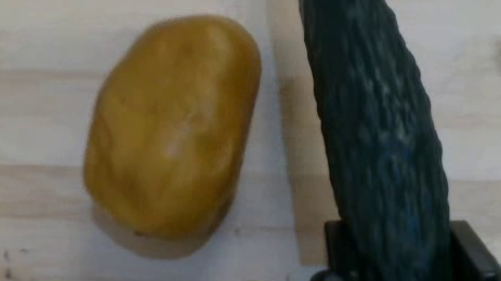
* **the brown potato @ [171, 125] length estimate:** 3.4 inches
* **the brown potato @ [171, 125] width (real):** 2.3 inches
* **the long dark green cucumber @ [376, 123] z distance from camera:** 6.5 inches
